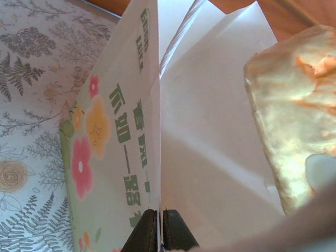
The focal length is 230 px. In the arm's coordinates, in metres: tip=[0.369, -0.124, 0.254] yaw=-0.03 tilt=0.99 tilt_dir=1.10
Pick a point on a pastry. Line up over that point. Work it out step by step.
Pastry: at (291, 118)
Going straight down, the gripper lands at: (51, 230)
Error right in the image ≈ 0.050 m
Error up in the image ≈ 0.045 m
Image right, in the arm's axes = (cos(yaw), sin(yaw)) = (cos(-0.03), sin(-0.03)) = (1.000, -0.030)
Image up, in the arm's axes = (-sin(yaw), cos(yaw)) = (0.030, 1.000)
Move = error right × image right + error up × image up = 0.050 × (1.000, -0.030) + 0.045 × (0.030, 1.000) = (0.051, 0.043) m
New position = tip + move = (0.369, -0.124) + (0.051, 0.043) = (0.420, -0.081) m
Distance to move = √(0.051² + 0.043²) = 0.067 m
Lined up to begin with (within 0.02 m)? 0.067 ≥ 0.02, so no
